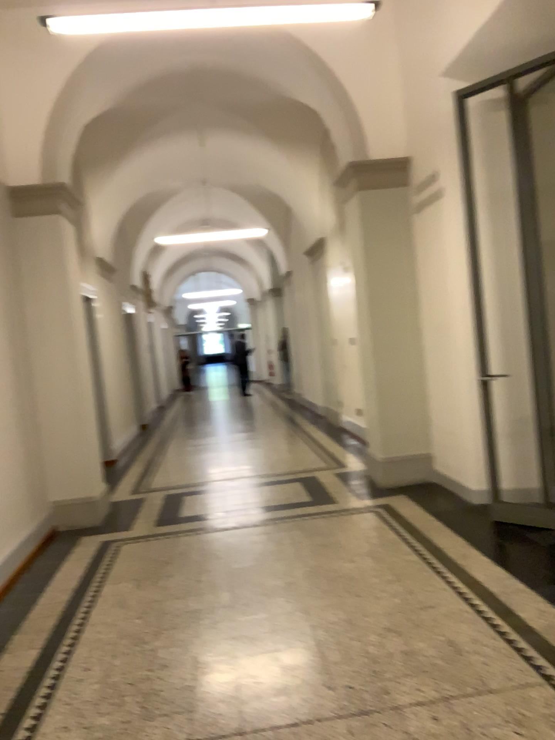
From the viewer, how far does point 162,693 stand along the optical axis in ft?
8.77

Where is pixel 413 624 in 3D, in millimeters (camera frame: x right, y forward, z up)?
(664, 3074, -1265)

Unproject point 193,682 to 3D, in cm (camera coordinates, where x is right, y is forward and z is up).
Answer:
(-37, 274, -138)

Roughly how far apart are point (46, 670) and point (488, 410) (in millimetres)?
3341

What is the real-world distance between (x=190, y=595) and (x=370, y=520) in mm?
1704

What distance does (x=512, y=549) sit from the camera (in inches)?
155

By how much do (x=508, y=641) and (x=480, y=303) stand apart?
8.03 ft

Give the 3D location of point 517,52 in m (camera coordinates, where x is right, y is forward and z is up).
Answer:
(1.54, 4.03, 2.04)

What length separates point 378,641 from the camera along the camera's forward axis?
2.93 m

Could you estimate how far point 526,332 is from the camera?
4645 mm

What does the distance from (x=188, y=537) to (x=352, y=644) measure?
2233 millimetres

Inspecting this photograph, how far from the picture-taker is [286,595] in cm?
359

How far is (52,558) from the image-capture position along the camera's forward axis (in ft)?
15.2

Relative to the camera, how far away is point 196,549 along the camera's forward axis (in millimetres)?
4602

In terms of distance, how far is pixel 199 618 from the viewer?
3.39 metres

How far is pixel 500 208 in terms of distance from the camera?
469 centimetres
